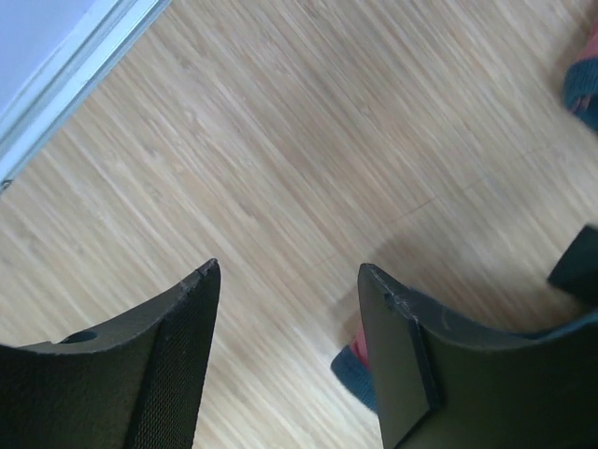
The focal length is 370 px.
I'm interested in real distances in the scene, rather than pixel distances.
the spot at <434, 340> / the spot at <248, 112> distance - 174mm
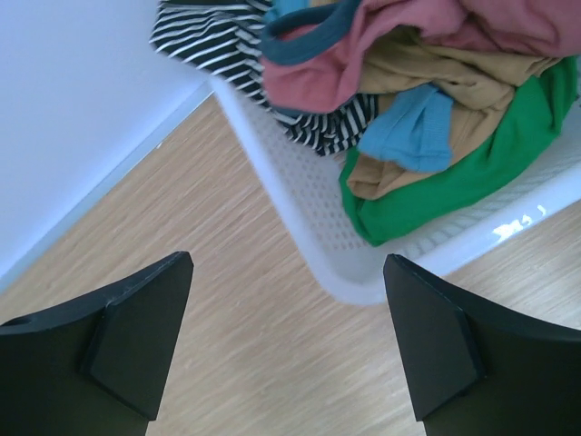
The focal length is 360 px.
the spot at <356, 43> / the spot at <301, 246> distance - 140mm
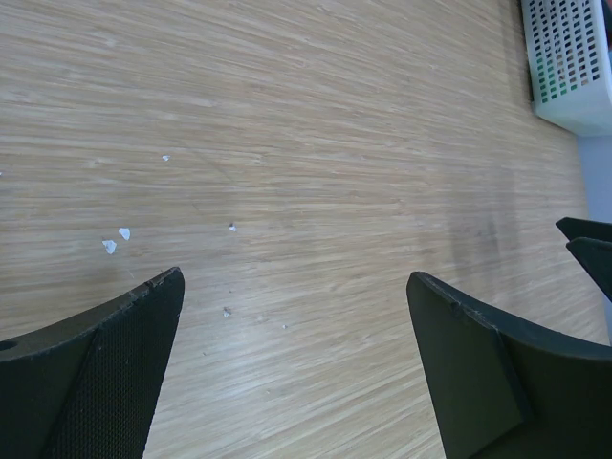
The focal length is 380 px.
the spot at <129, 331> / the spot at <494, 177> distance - 477mm
